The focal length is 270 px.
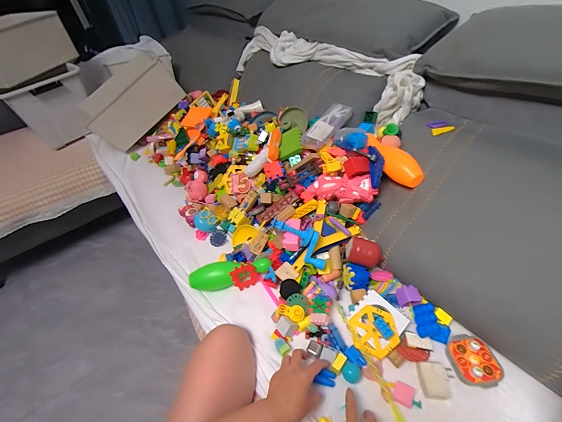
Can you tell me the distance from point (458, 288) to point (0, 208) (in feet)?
5.084

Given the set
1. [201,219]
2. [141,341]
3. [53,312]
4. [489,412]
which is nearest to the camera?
[489,412]

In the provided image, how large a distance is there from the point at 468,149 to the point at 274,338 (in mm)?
601

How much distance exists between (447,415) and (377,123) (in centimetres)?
69.5

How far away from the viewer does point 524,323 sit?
49.0cm

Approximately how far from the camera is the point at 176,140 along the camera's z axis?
3.633 ft

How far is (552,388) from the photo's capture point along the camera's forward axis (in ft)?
1.505

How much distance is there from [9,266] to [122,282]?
24.70 inches

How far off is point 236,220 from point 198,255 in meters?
0.154

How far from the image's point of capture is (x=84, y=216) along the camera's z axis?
127.0 centimetres

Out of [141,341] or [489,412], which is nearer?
[489,412]

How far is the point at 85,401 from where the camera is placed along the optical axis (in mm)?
904

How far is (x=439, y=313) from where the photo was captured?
1.853ft

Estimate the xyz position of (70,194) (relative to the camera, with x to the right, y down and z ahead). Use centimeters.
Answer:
(-89.9, -6.9, 115.8)

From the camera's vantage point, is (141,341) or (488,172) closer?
(488,172)

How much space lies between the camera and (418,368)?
515 mm

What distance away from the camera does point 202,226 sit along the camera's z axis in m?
0.809

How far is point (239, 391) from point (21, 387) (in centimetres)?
95.7

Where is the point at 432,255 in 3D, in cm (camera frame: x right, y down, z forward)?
(33.1, 9.6, 59.3)

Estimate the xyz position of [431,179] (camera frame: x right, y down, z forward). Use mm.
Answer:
(348, -72, 624)

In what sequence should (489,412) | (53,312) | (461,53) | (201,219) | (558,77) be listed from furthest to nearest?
1. (53,312)
2. (201,219)
3. (461,53)
4. (558,77)
5. (489,412)

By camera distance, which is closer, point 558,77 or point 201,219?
point 558,77

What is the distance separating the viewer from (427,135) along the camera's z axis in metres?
0.681
